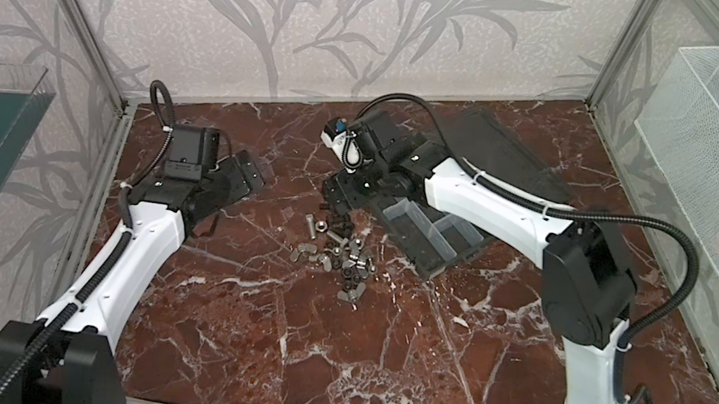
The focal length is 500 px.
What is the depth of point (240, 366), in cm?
84.0
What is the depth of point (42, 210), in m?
0.976
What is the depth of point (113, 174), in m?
1.110
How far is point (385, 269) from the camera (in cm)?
95.2
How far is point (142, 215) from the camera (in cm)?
56.7
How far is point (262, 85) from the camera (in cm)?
125.3
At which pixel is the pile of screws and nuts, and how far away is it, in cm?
(336, 248), 96.9 cm
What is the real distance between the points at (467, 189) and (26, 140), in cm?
63.6
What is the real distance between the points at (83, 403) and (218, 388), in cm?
44.5
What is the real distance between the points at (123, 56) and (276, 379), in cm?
79.6
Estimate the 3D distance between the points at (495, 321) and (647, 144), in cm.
42.0
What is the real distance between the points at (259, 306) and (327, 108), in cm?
51.4
